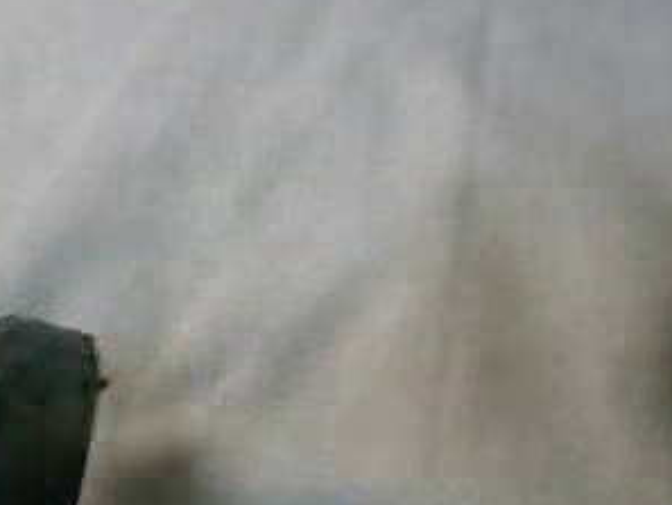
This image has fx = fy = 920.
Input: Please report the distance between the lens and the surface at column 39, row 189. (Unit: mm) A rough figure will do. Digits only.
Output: 132
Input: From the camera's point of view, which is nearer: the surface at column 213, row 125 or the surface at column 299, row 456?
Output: surface at column 299, row 456
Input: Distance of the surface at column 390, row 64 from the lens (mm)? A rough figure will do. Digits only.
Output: 144
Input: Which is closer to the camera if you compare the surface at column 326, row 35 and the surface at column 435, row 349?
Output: surface at column 435, row 349
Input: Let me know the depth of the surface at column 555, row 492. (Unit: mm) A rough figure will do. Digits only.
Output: 97
